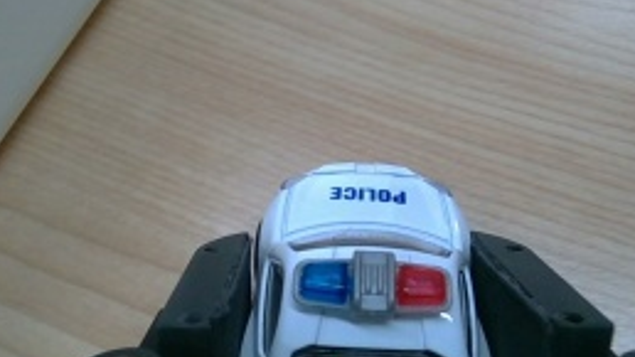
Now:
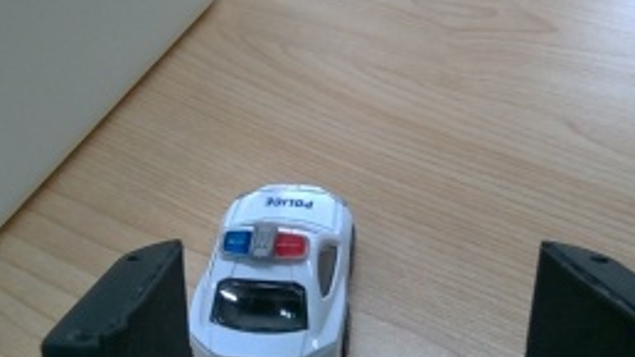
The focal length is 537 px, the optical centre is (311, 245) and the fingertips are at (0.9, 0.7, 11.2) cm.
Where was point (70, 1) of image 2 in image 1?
out of view
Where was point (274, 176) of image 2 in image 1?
[300, 152]
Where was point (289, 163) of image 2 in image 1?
[319, 131]
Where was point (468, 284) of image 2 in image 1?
[615, 306]
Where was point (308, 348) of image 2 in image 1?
out of view
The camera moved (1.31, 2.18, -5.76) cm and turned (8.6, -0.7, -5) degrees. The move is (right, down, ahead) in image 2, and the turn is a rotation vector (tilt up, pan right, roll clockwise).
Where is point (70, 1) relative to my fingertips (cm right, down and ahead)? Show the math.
In image 1: out of view, so can't triangulate
Estimated depth: about 17.0 cm
Right of the camera = (x - centre x) * depth / focal length = (70 - 311) * 17.0 / 537 = -7.6 cm
Down from the camera = (y - centre y) * depth / focal length = (1 - 245) * 17.0 / 537 = -7.7 cm
Offset = (right, down, depth) - fingertips = (-7.6, -7.7, 17.0) - (0.9, 0.7, 11.2) = (-8.5, -8.4, 5.8) cm
Between the fingers? no
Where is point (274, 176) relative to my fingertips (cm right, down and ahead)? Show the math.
In image 1: (300, 152)
Lens distortion: small
Corrected for the turn = (300, 152) rotated by (-8.6, 0.7, 5) degrees = (311, 233)
Shift in y = 233 - 176 = 57 px
Pixels from centre = 233 - 245 = -12 px
Depth = (focal length * move down - pixels from centre * move ahead) / shift = (537 * 2.18 - (-12) * (-5.76)) / 57 = (1170.66 - 69.12) / 57 = 1101.54 / 57 = 19.3 cm
Right of the camera = (x - centre x) * depth / focal length = (274 - 311) * 19.3 / 537 = -1.3 cm
Down from the camera = (y - centre y) * depth / focal length = (176 - 245) * 19.3 / 537 = -2.5 cm
Offset = (right, down, depth) - fingertips = (-1.3, -2.5, 19.3) - (0.9, 0.7, 11.2) = (-2.2, -3.2, 8.1) cm
Between the fingers? no
